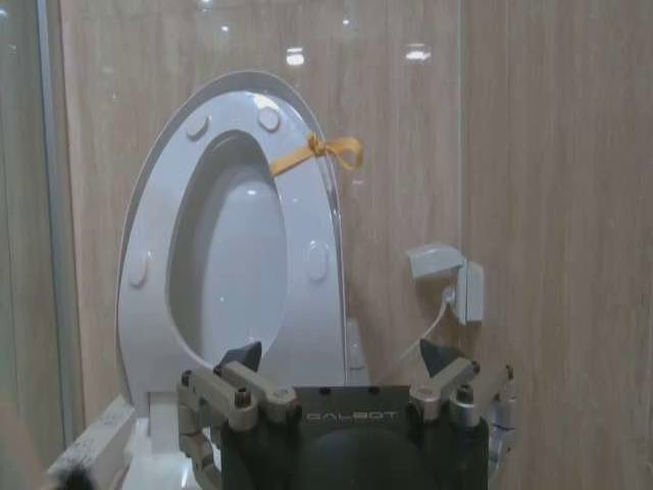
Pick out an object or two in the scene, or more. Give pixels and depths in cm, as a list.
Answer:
- upright lid [153, 204]: 51.2 cm

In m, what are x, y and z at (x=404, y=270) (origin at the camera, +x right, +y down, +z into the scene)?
(0.182, 0.035, 0.806)

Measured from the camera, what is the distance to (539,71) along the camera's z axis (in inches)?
18.78

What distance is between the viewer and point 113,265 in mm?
882

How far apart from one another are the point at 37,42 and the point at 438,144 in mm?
1019

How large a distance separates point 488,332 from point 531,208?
0.763ft

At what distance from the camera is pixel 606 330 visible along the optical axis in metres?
0.36

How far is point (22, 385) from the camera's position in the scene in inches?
31.44

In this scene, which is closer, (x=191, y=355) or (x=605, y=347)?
(x=605, y=347)

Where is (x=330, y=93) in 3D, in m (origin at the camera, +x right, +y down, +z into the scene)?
(0.000, -0.291, 0.812)

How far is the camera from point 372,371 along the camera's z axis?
0.82 m

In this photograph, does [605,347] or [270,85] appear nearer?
[605,347]

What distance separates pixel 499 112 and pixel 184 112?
1.819ft

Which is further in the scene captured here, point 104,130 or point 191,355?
point 104,130

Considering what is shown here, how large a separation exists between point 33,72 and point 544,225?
1.15 m

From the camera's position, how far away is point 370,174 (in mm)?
806

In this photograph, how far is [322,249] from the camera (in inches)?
18.44

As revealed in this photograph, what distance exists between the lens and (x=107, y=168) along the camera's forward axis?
0.88 meters
